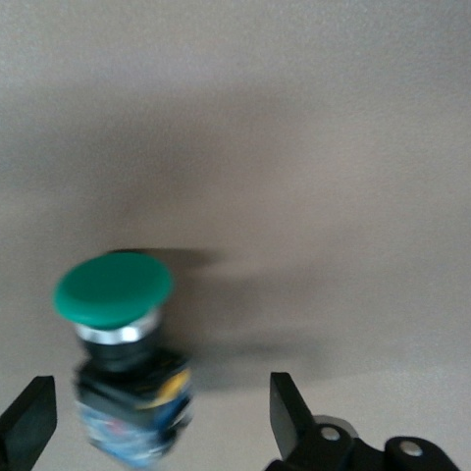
To center on the green-capped button at pixel (105,293), the arm must translate left.
